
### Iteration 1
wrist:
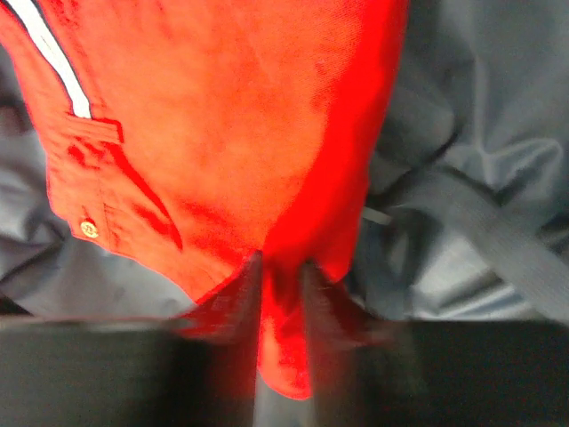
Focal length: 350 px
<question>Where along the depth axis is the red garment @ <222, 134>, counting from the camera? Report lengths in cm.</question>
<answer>About 17.4 cm.</answer>
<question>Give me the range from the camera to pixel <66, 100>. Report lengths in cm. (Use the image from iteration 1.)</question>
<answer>Close to 20.8 cm.</answer>

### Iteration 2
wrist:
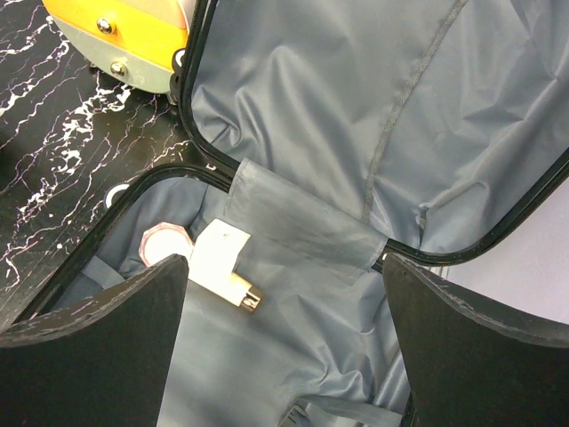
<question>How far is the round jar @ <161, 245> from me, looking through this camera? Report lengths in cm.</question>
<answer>That's 44.2 cm.</answer>
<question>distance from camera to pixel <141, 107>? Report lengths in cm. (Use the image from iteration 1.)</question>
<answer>I'd say 19.0 cm.</answer>
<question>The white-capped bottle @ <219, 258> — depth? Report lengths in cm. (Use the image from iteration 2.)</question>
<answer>That's 44.7 cm.</answer>

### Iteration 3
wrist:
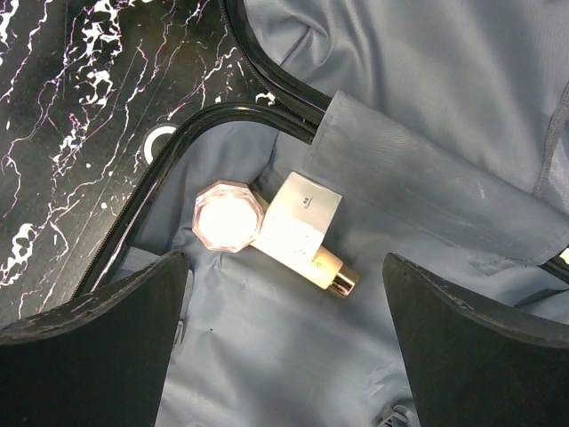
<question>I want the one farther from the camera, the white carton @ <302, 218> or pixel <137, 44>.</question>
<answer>That would be pixel <137, 44>.</answer>
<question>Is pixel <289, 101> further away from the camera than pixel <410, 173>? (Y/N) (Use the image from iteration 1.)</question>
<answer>N</answer>
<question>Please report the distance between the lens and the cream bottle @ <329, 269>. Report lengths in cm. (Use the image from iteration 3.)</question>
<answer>About 34.6 cm from the camera.</answer>
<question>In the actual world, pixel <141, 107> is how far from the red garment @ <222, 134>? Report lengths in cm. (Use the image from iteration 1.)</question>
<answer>Close to 5.4 cm.</answer>
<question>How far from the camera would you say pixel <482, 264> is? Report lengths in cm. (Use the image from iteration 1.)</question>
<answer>Looks like 17.0 cm.</answer>
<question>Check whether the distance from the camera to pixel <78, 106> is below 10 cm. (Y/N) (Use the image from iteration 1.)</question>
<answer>N</answer>
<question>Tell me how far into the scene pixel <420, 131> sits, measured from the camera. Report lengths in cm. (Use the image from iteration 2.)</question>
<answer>Its depth is about 46.0 cm.</answer>
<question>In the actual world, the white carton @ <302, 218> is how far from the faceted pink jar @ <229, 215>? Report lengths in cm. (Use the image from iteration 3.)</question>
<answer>I get 6.8 cm.</answer>
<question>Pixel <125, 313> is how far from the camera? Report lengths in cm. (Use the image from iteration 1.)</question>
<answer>I'd estimate 30.9 cm.</answer>
